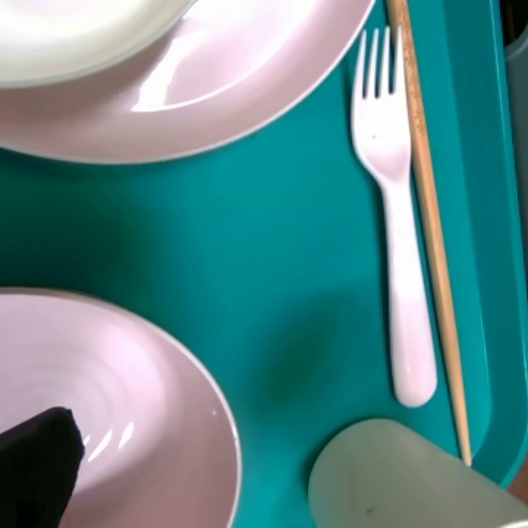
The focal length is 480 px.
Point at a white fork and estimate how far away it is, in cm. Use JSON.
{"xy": [380, 104], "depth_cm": 18.4}
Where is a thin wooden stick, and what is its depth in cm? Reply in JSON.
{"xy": [455, 379], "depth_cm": 22.9}
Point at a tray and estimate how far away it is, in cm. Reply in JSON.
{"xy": [226, 239], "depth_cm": 17.9}
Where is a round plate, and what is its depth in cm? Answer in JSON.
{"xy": [250, 52], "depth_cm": 16.1}
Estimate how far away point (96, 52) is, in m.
0.145
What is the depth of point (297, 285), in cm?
19.3
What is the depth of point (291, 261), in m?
0.190
